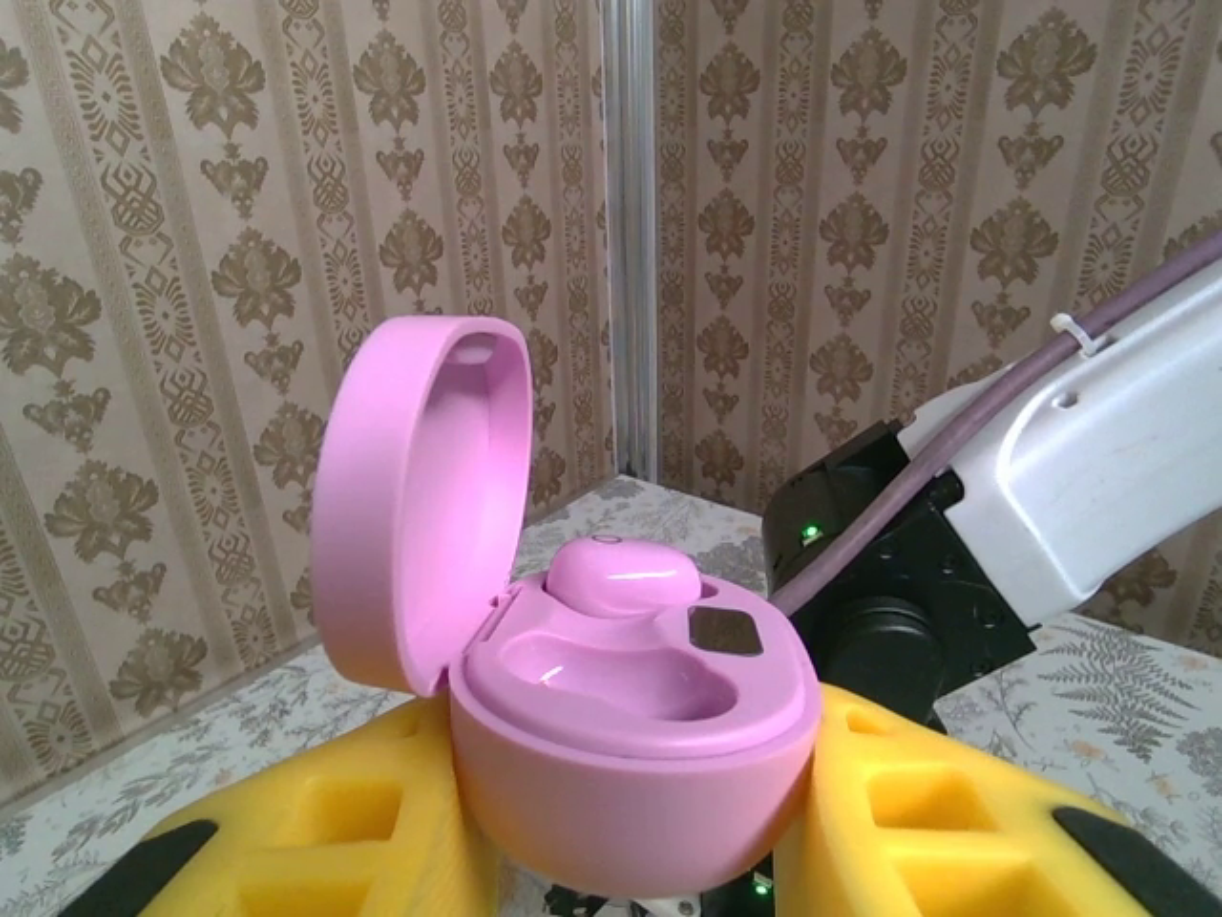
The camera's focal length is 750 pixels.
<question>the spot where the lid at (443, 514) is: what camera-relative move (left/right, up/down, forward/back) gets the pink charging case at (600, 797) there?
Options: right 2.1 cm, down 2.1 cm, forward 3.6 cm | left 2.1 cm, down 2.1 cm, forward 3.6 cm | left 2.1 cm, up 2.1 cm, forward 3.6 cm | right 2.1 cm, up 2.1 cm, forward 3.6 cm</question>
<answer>left 2.1 cm, up 2.1 cm, forward 3.6 cm</answer>
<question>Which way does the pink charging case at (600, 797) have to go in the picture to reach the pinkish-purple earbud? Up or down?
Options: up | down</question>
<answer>up</answer>
